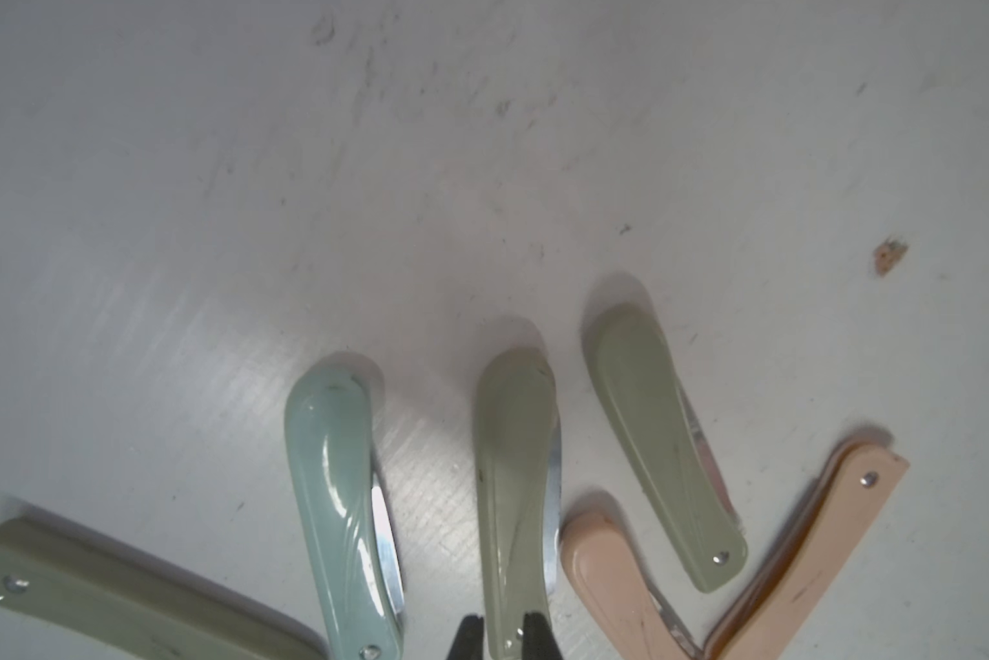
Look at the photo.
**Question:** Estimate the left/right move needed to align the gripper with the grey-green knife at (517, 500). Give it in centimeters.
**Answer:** right 1.3 centimeters

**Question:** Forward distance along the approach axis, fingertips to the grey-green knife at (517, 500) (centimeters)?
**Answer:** about 3.6 centimeters

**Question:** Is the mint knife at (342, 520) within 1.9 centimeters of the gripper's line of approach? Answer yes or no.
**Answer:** no

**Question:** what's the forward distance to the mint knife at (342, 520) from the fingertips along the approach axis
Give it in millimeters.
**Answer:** about 33 millimeters

